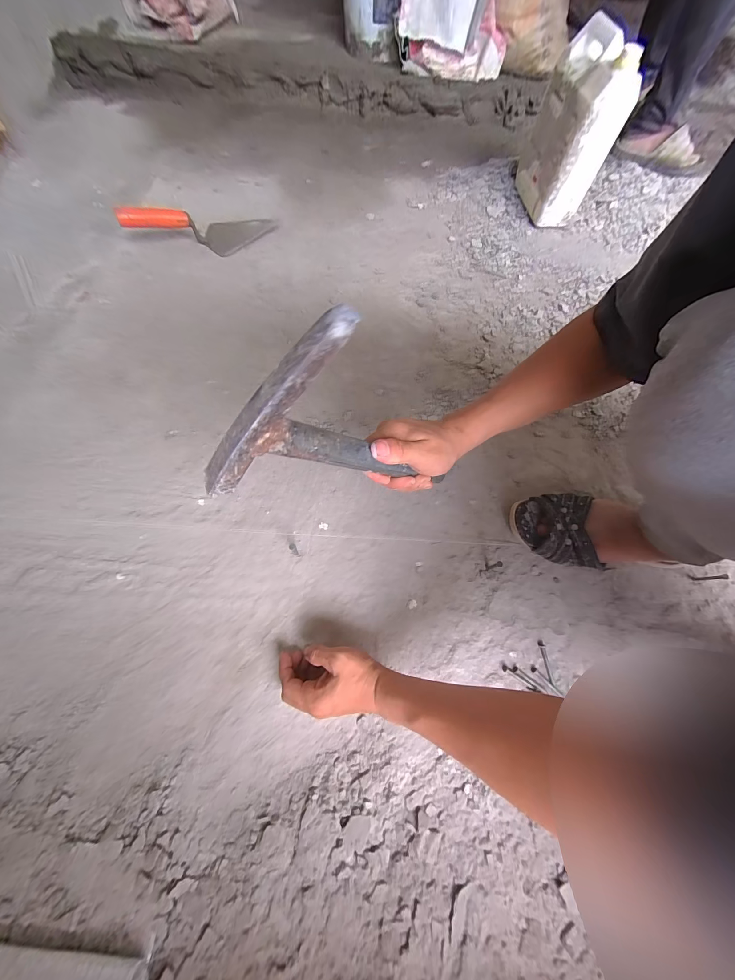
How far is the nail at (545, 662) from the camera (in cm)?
41.8
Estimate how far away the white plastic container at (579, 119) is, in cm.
71.6
